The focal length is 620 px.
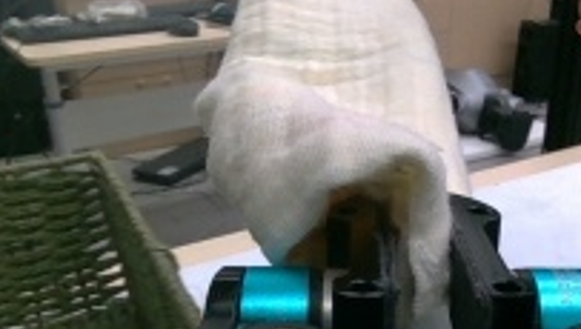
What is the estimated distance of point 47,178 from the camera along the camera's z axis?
406mm

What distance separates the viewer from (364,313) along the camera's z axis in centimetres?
7.8

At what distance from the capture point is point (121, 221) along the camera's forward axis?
363mm

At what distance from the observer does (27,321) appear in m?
0.424

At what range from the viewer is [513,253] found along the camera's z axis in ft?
1.664

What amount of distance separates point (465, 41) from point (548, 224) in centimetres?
299.8

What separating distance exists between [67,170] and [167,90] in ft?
5.466

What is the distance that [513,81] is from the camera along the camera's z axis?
11.124ft

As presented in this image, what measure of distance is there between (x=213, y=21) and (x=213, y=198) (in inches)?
28.18

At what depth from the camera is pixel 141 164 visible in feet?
8.340

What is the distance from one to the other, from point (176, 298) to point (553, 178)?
0.519m

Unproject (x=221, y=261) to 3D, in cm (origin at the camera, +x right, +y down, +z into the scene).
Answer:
(-5.6, 8.2, 52.1)

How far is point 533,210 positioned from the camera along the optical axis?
585 millimetres

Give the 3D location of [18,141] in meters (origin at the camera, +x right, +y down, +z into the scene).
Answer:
(-1.155, -0.091, 2.786)

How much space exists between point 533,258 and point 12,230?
390 mm

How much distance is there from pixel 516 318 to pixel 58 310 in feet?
1.336

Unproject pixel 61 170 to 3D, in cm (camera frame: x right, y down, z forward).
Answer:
(-14.4, 0.5, 40.9)

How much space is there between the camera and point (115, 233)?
1.341 ft
